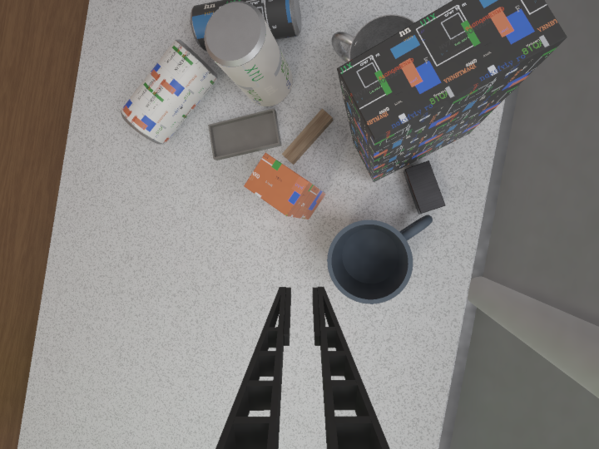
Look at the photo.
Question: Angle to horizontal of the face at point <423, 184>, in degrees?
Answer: 0°

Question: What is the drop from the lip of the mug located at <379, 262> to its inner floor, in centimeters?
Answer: 7.4 cm

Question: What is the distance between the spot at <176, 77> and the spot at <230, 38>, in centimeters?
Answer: 11.4 cm

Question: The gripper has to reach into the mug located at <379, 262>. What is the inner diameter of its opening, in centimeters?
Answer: 7.6 cm

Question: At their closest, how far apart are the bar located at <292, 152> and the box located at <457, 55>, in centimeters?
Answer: 4.0 cm

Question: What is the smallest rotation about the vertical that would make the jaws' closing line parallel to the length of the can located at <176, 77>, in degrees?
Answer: 46°

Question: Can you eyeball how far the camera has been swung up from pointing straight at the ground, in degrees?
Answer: 12°

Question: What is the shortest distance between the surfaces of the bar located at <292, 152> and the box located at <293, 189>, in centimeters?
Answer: 0.9 cm

